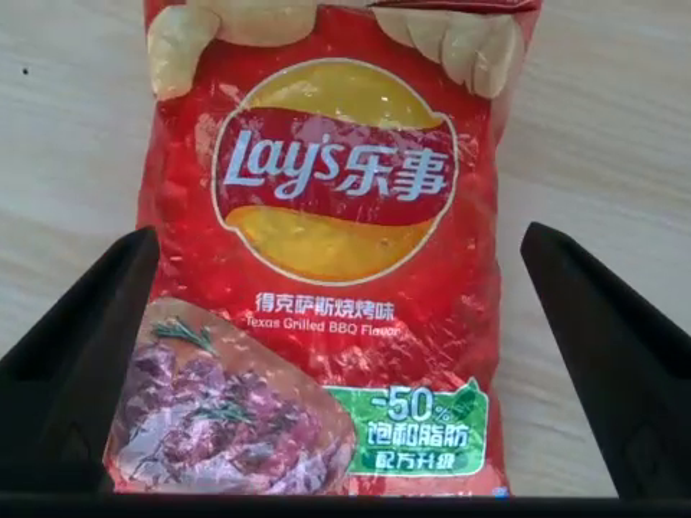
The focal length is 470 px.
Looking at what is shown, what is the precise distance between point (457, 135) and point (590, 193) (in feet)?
0.403

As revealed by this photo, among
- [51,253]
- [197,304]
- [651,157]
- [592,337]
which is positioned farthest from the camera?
[651,157]

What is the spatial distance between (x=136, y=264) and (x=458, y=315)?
0.106 metres

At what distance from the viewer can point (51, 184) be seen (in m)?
0.205

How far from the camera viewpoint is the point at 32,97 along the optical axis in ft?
0.697

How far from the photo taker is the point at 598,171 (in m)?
0.254

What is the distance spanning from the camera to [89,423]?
0.252ft

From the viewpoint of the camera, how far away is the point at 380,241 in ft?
0.515

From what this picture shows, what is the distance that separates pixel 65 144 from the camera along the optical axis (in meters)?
0.210

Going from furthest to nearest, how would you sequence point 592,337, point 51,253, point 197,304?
1. point 51,253
2. point 197,304
3. point 592,337

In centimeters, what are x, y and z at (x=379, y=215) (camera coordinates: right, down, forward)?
(1.1, -1.4, 15.7)

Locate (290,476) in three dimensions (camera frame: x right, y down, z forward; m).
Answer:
(-0.019, 0.072, 0.154)

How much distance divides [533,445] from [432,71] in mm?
168

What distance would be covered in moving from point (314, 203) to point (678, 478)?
0.113 m

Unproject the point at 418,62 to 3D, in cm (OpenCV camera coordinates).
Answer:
(2.5, -6.9, 16.8)

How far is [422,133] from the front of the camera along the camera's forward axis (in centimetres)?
16.2

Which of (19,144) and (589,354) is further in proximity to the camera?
(19,144)

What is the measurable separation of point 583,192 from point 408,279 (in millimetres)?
142

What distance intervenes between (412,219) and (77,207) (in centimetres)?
15.2

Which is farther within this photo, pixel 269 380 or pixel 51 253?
pixel 51 253

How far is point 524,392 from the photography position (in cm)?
22.3

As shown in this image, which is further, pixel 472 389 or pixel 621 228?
pixel 621 228

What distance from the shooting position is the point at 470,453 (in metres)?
0.164
